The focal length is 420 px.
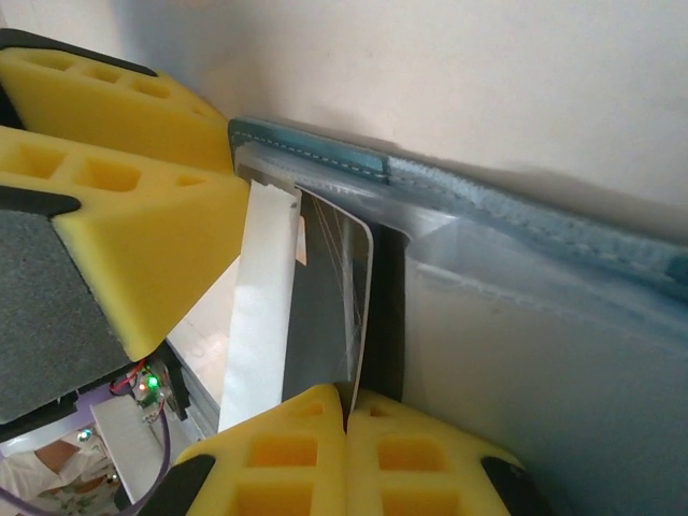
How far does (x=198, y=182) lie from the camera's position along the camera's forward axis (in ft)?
0.296

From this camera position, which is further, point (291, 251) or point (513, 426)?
point (291, 251)

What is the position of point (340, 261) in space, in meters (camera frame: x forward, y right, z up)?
(0.086, 0.000, -0.001)

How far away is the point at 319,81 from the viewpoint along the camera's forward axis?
3.19 inches

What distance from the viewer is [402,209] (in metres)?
0.072

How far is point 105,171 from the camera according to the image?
0.081 meters

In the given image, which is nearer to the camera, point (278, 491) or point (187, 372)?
point (278, 491)

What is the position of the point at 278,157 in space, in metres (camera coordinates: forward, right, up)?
(0.095, -0.014, 0.023)

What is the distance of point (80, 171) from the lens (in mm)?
77

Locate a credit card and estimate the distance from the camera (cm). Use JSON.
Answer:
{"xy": [334, 291], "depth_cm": 8.9}

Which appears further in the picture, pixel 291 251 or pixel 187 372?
pixel 187 372

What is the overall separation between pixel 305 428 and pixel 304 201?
45 mm

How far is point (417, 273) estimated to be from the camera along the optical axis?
73 millimetres

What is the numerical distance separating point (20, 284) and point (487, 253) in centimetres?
7.9

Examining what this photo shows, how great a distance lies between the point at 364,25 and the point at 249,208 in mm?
50

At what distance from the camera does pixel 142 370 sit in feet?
1.230

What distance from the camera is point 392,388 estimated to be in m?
0.087

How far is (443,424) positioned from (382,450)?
12 mm
